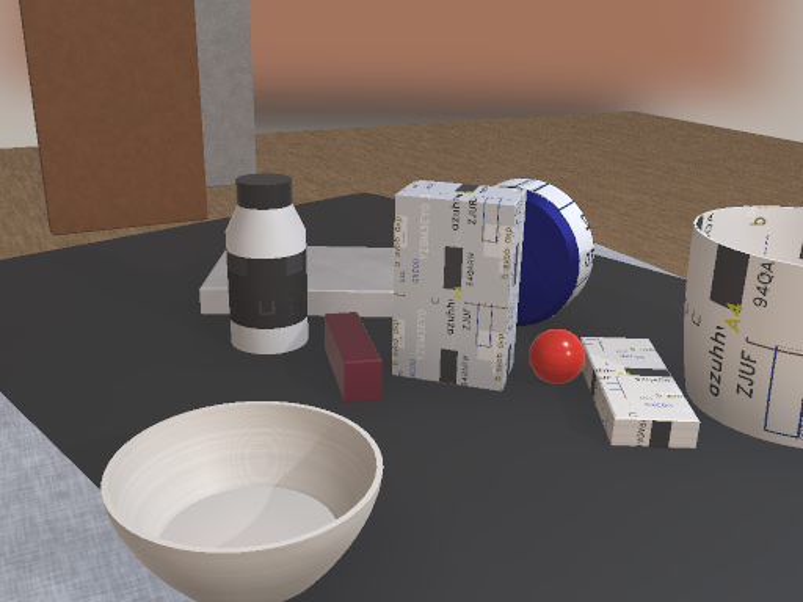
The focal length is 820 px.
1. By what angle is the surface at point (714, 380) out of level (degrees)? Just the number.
81
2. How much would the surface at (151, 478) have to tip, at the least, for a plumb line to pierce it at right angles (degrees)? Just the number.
65
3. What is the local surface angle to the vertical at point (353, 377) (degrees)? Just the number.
0
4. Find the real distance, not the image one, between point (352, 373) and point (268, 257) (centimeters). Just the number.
8.3
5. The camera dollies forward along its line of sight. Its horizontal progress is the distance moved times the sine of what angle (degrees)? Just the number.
69
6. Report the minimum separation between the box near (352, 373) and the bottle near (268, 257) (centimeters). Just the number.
1.4
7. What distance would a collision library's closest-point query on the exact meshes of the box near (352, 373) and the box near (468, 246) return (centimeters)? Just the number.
1.1
